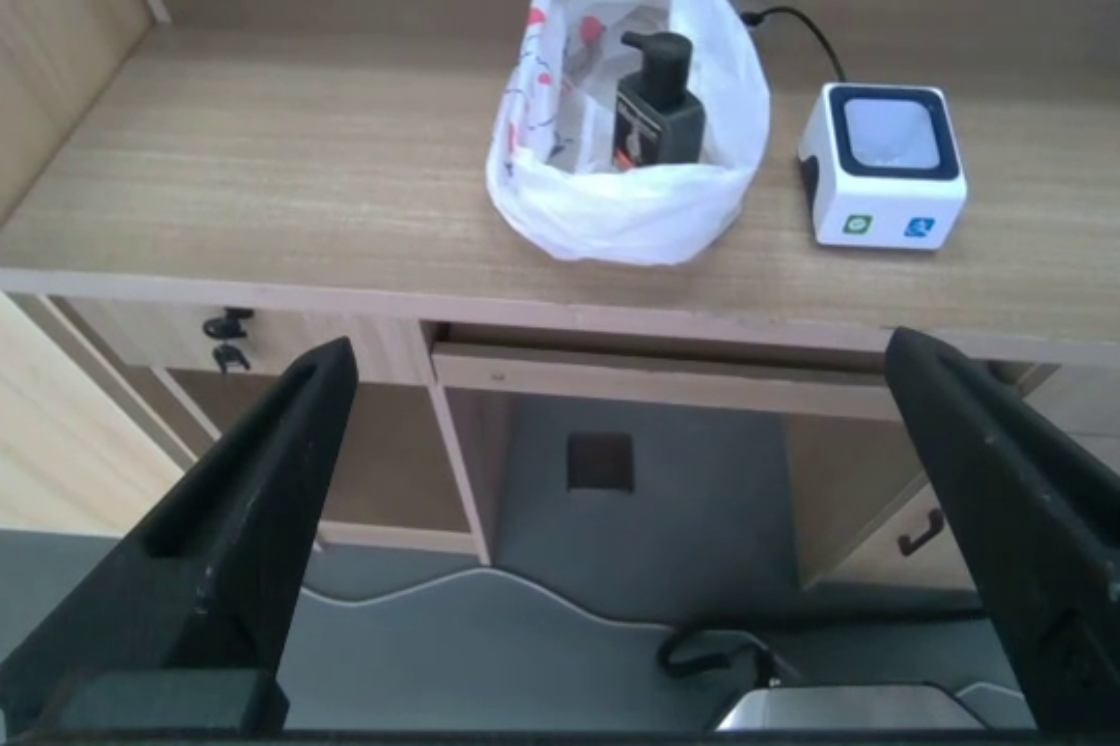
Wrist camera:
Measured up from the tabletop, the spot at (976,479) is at 27.5 cm.
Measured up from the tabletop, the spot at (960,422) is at 27.6 cm.
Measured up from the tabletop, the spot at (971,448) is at 27.6 cm.
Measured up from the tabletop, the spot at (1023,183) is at 0.0 cm.
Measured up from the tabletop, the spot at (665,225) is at 5.8 cm.
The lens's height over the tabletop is 36.5 cm.
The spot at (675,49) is 12.8 cm above the tabletop.
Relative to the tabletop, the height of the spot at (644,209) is 7.2 cm.
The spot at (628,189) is 8.4 cm above the tabletop.
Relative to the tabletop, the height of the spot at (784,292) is 0.0 cm.
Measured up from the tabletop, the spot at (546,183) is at 7.3 cm.
